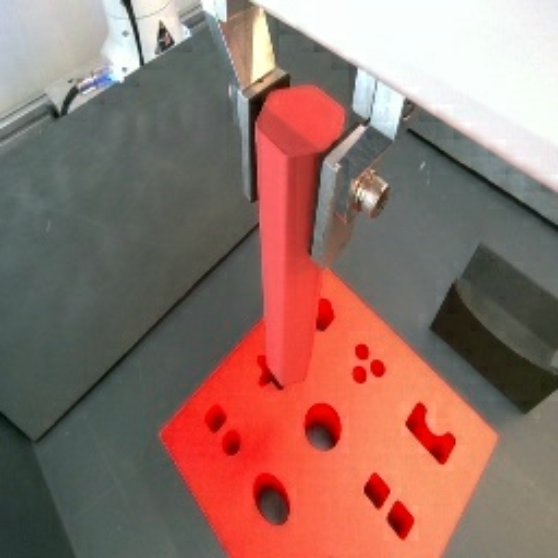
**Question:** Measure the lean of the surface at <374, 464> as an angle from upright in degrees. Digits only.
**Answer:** 90

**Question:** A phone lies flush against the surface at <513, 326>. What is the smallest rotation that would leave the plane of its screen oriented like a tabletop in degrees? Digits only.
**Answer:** 0

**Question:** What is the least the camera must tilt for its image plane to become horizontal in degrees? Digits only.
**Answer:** 36

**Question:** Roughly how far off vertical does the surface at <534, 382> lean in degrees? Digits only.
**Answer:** 0

